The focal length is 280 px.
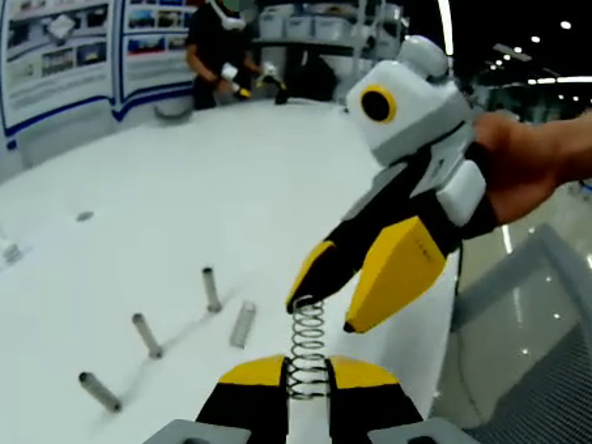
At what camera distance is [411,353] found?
0.251 meters

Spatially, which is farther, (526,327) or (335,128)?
(335,128)

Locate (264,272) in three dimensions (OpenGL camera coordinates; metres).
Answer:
(-0.040, -0.063, -0.345)

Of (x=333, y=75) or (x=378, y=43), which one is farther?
(x=378, y=43)

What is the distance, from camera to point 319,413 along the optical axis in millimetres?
196

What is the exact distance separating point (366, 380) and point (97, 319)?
0.307 metres

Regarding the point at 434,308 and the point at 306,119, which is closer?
the point at 434,308

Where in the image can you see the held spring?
(306, 350)

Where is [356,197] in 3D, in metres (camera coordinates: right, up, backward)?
(0.119, 0.048, -0.542)

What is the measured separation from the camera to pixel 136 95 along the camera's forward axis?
73.46 inches

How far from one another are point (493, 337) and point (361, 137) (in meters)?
0.854

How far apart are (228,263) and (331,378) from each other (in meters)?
0.284

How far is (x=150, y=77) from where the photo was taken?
190.4 centimetres

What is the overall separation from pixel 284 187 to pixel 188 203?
192 mm

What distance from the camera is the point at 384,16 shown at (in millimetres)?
2482

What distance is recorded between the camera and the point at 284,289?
1.059 feet

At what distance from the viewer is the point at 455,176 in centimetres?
11.8

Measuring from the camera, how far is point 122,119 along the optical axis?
184.5 centimetres
